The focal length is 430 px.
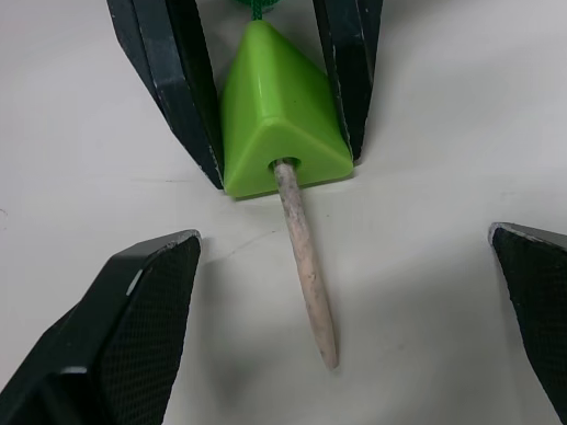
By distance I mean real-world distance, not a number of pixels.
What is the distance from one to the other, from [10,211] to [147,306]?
0.073 metres

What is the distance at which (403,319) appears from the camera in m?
0.098

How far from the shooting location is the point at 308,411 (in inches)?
3.74

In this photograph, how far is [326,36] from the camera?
9.3cm

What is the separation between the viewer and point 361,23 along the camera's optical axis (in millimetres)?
89

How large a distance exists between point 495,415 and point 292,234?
59 mm

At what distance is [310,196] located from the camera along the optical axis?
0.110 meters

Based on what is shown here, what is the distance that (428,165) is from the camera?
10.6 cm

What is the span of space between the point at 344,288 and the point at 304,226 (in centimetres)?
1.8

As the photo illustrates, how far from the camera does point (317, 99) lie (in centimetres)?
10.1

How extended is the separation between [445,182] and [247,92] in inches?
2.07

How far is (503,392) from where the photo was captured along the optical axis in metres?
0.089

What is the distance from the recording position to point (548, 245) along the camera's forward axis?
0.244 feet

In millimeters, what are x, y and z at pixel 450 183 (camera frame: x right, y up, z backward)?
(41, 7, -104)

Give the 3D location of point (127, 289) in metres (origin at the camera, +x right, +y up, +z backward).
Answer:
(-0.024, -0.012, -0.068)

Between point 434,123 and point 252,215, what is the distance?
53 millimetres

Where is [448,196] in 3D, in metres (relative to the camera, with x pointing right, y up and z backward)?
(0.040, 0.004, -0.104)
